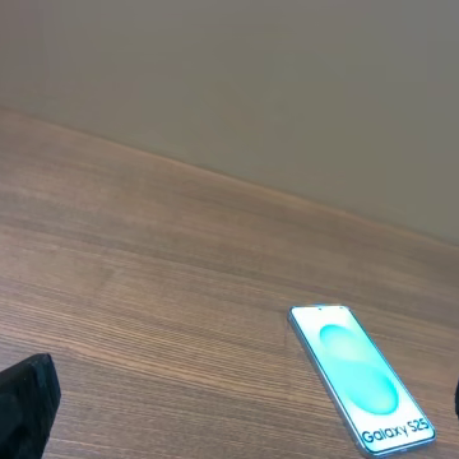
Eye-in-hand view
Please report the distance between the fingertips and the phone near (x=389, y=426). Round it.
roughly 26 cm

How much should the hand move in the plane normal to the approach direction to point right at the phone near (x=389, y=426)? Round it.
right 9 cm and down 20 cm

